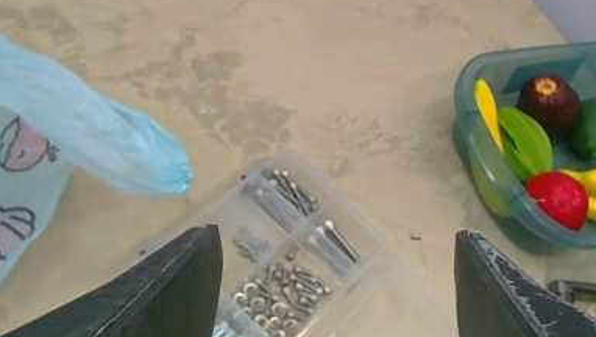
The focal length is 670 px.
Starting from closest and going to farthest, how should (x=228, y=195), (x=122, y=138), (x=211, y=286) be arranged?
1. (x=211, y=286)
2. (x=122, y=138)
3. (x=228, y=195)

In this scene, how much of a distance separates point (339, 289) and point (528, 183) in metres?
0.25

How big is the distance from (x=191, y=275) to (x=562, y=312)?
0.07 meters

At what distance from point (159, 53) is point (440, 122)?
32.4 cm

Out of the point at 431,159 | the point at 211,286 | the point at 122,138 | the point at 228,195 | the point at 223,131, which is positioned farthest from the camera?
the point at 431,159

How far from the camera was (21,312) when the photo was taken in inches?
20.97

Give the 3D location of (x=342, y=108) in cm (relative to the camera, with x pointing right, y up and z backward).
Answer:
(5.1, 6.7, -74.1)

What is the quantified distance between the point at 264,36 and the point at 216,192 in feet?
0.71

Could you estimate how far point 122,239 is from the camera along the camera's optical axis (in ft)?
1.93

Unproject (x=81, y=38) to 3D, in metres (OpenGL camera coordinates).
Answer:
(-0.213, 0.130, -0.686)

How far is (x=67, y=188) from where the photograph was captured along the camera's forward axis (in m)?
0.60

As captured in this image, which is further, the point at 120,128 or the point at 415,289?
the point at 415,289

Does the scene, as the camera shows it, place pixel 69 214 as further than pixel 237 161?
No

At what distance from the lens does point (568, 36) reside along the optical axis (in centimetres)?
96.1

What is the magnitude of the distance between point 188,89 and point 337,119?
6.34 inches

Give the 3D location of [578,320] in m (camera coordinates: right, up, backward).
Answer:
(0.041, -0.022, -0.095)

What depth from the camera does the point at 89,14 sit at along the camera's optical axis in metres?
0.70

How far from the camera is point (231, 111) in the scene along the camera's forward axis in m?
0.69

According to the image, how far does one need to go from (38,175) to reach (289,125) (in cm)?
26.1

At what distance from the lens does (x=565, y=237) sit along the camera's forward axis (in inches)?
25.28

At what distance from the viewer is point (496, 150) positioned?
2.175ft

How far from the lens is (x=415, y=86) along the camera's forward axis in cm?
79.6

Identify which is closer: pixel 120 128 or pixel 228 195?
pixel 120 128
